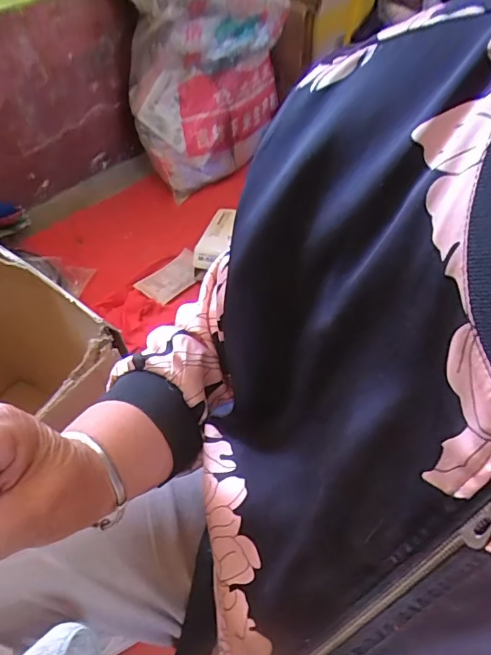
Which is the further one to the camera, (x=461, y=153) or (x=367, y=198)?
(x=367, y=198)

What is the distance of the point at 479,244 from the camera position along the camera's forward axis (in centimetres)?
17.2

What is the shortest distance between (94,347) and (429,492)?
477mm

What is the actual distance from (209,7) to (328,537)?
1.340m

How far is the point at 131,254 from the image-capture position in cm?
143.1

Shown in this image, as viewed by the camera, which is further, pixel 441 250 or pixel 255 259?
pixel 255 259

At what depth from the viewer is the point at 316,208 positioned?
235 mm

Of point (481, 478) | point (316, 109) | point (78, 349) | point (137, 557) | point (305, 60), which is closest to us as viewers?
point (481, 478)

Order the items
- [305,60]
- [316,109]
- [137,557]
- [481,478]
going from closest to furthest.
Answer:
[481,478] < [316,109] < [137,557] < [305,60]

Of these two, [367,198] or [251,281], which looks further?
[251,281]

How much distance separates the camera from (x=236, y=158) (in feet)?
4.928

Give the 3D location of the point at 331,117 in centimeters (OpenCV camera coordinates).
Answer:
(3.8, -9.5, 23.2)

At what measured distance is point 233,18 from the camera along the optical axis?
1295mm

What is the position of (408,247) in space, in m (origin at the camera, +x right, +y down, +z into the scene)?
(0.063, -0.031, 0.199)

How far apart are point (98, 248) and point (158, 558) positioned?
1103 millimetres

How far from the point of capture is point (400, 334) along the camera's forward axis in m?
0.203

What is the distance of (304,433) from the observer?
252 mm

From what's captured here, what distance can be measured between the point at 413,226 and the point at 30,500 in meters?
0.193

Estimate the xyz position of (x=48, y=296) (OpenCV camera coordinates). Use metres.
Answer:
(-0.384, -0.060, 0.919)

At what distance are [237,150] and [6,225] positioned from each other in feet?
2.359

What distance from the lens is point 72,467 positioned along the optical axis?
0.713ft

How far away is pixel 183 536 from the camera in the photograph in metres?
0.404

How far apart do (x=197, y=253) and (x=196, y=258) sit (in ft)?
0.043
